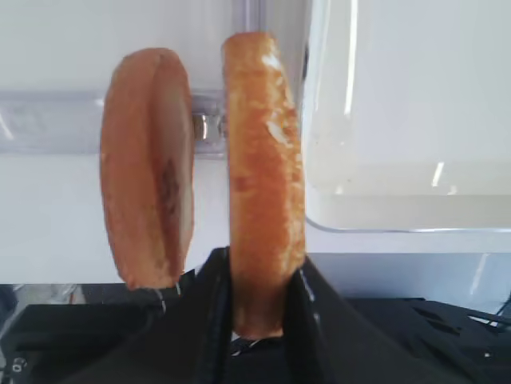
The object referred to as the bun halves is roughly 7.9 centimetres long.
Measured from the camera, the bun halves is 8.7 centimetres away.
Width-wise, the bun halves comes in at 1.7 centimetres.
